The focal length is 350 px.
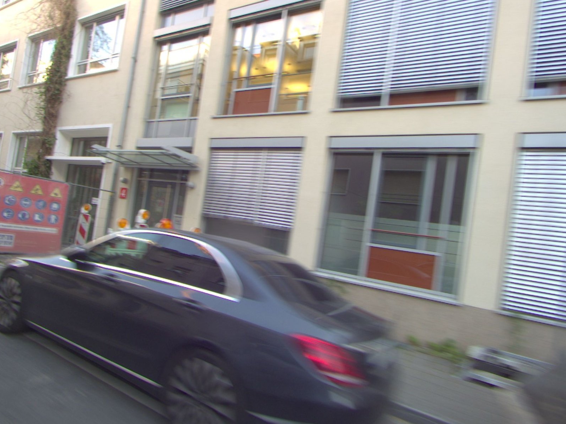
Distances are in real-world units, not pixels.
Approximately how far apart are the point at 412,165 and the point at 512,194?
2.52m

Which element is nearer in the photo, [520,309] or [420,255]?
[520,309]

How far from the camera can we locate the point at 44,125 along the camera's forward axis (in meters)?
11.9

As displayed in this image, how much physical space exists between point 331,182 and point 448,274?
2678 millimetres

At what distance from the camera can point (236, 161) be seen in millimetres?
8218

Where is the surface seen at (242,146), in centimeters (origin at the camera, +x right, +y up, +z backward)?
(-94, 147, -809)

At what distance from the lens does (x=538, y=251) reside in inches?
213

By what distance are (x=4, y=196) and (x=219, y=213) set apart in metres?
4.95

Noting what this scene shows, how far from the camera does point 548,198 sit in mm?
5447

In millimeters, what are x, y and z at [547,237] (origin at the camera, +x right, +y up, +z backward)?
(3883, -369, -5372)

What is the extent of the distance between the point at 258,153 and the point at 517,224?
16.4 feet

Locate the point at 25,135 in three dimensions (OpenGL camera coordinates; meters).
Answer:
(-10.15, 2.92, -13.25)

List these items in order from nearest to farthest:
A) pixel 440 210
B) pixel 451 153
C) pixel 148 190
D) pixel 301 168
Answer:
pixel 451 153 → pixel 301 168 → pixel 148 190 → pixel 440 210

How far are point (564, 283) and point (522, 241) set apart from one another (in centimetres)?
73

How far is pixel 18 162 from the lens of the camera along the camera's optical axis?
14.1m

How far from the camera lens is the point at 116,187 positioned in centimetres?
1017

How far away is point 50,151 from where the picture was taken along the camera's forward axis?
1219cm

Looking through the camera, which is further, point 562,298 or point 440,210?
point 440,210

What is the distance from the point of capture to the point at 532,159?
18.3ft

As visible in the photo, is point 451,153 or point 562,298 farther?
point 451,153

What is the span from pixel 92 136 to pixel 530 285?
12.4 meters

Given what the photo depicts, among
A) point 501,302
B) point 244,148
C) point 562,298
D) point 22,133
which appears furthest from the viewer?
point 22,133

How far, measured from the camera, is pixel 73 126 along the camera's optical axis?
38.4 feet
